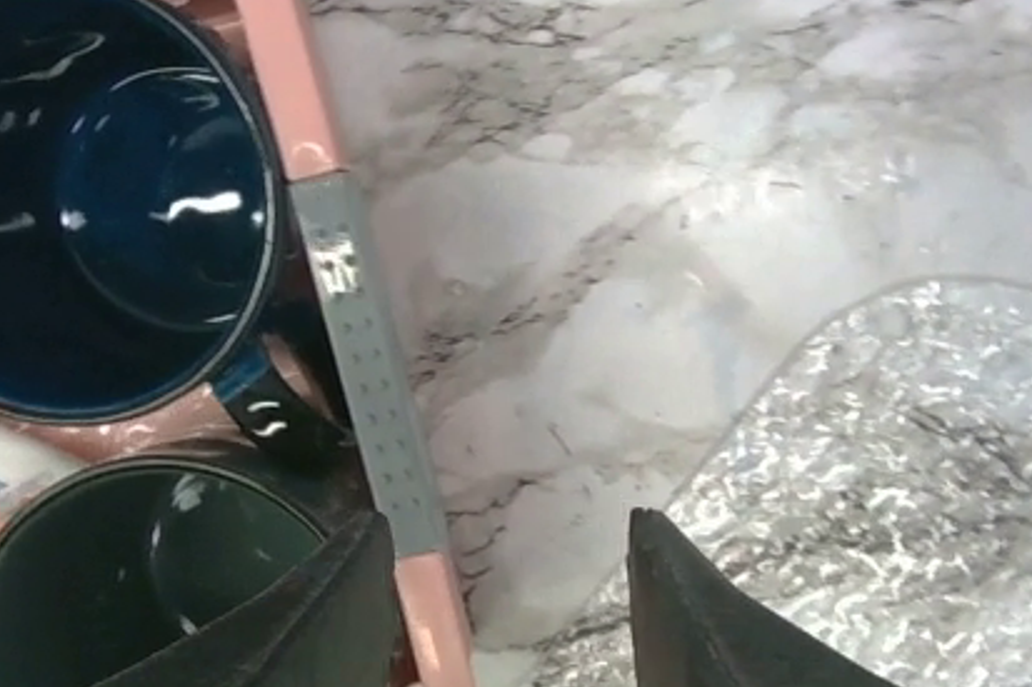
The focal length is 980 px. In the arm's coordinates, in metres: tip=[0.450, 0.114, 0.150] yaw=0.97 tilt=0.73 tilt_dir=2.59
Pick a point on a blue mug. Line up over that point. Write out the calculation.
Blue mug: at (41, 191)
Where the gripper would land: (554, 412)
Offset right in the picture ≈ -0.131 m
Offset up in the picture ≈ 0.064 m
Picture right, in the arm's axes = (cos(yaw), sin(yaw)) = (cos(0.97), sin(0.97)) = (0.565, 0.825)
Picture up, in the arm's axes = (-sin(yaw), cos(yaw)) = (-0.825, 0.565)
Move = offset right · picture right + offset up · picture up = -0.131 · (0.565, 0.825) + 0.064 · (-0.825, 0.565) = (-0.127, -0.072) m
New position = tip + move = (0.450, 0.114) + (-0.127, -0.072) = (0.323, 0.042) m
Length of the move = √((-0.127)² + (-0.072)²) = 0.146 m
Lined up to begin with (within 0.02 m)? 0.146 ≥ 0.02, so no
